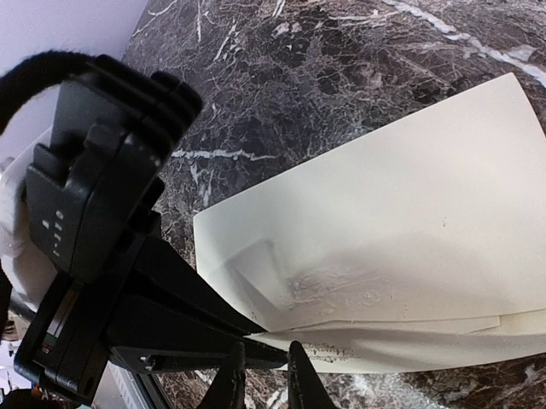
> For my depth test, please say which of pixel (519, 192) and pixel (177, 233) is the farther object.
pixel (177, 233)
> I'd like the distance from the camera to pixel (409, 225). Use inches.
4.4 inches
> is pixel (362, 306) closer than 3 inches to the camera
no
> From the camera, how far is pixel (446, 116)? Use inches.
4.1 inches
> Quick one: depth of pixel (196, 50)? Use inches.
10.5 inches
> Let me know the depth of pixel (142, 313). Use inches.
3.8 inches
